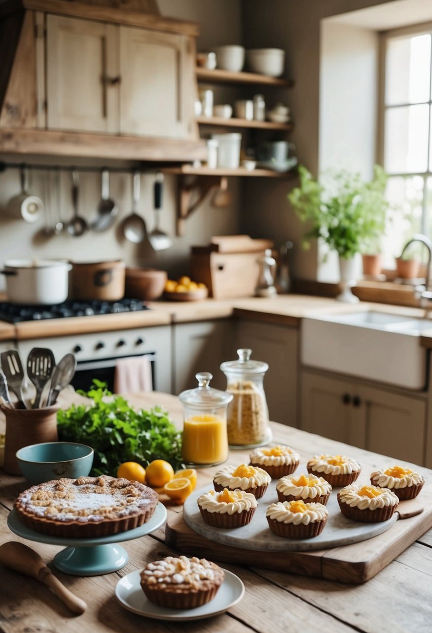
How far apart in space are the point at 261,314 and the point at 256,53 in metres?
1.57

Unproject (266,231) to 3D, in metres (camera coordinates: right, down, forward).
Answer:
(0.31, -0.52, 4.50)

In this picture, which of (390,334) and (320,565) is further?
(390,334)

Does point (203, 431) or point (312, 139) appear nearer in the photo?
point (203, 431)

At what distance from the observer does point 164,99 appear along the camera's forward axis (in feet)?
12.1

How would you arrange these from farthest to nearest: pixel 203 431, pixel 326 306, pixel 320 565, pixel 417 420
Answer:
pixel 326 306
pixel 417 420
pixel 203 431
pixel 320 565

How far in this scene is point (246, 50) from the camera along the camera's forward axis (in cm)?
437

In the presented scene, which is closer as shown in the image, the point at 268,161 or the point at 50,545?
the point at 50,545

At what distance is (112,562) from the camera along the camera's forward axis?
115cm

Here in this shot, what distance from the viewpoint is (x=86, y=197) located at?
3919 millimetres

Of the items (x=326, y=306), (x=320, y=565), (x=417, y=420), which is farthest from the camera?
(x=326, y=306)

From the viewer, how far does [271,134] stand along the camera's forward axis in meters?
4.40

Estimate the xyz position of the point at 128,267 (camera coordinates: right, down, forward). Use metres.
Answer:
(-0.49, -0.27, 4.11)

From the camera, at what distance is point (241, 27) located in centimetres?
447

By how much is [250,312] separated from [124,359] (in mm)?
707

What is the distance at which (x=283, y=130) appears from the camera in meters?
4.28

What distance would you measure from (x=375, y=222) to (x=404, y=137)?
2.35ft

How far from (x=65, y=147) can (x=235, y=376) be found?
2010mm

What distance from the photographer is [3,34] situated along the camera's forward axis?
11.1 feet

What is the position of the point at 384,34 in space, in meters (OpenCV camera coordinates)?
(0.96, -1.60, 4.17)

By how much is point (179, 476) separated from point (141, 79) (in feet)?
8.57

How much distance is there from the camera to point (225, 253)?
13.3 feet

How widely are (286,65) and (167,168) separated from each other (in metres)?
1.02
